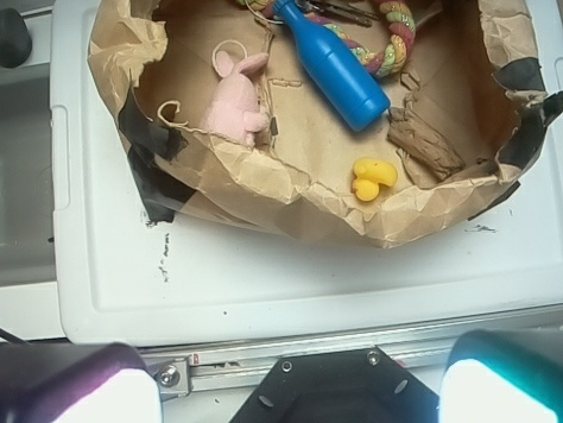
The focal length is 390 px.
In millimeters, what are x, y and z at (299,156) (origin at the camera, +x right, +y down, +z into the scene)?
(14, -42, 302)

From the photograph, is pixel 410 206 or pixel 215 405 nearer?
pixel 410 206

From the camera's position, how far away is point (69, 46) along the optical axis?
31.2 cm

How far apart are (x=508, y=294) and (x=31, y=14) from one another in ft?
1.47

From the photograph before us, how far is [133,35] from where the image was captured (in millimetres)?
214

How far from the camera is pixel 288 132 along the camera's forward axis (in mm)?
304

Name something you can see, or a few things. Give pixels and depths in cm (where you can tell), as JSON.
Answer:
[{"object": "blue bottle", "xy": [330, 62], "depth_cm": 27.7}, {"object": "duck", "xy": [372, 176], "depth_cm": 27.5}, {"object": "paper bowl", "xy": [318, 206]}]

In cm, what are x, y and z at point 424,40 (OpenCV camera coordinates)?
(11.1, -13.3, 30.2)

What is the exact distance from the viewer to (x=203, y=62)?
1.025 feet

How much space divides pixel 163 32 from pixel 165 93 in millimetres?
99

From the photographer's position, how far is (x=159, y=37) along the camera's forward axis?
0.21 m

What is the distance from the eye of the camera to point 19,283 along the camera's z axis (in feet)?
0.97

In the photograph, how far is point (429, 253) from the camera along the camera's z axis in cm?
28.5

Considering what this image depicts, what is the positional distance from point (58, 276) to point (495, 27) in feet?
1.07

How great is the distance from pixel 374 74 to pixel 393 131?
4.5 centimetres

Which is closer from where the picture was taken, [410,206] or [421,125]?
[410,206]

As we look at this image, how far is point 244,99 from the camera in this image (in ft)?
0.89
